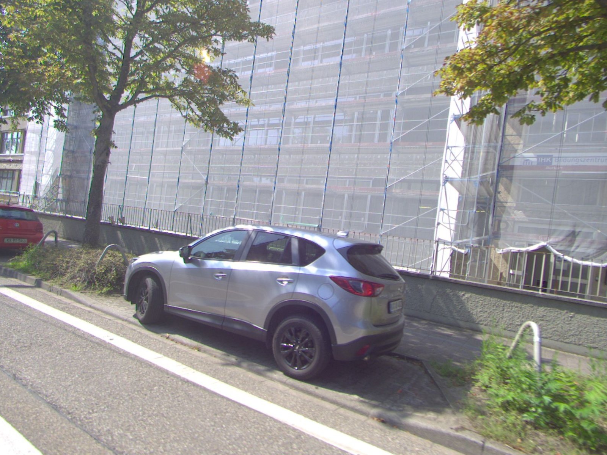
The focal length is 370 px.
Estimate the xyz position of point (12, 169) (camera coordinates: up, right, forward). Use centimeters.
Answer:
(611, -3207, 4126)

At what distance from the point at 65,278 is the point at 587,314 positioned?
9741mm

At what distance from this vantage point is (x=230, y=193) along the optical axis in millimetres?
21604

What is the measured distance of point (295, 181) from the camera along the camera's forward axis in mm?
19201

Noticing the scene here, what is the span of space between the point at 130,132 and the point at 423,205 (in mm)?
21725

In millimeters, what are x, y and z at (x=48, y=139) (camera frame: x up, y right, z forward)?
(7184, -21686, 31910)

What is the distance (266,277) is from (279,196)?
15.3 metres

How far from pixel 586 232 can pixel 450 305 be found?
21.9 feet

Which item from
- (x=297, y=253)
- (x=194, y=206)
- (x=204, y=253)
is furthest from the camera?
(x=194, y=206)

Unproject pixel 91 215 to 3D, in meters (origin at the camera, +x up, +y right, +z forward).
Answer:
(0.26, -4.81, 8.51)

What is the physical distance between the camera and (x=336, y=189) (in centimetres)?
1805

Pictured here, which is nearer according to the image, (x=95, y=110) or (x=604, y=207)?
(x=95, y=110)

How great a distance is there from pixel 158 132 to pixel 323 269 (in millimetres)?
24363

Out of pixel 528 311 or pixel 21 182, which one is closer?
pixel 528 311

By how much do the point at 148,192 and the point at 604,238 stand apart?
960 inches

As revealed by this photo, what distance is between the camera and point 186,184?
967 inches

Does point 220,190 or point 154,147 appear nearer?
point 220,190

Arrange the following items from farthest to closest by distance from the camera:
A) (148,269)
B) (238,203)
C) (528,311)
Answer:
(238,203)
(528,311)
(148,269)

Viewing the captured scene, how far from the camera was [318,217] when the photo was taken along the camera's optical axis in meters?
20.2

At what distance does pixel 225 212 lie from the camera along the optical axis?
70.8 feet

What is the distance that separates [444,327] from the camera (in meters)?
7.59

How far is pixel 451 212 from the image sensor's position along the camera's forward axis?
12089 millimetres

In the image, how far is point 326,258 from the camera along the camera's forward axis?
4335 millimetres
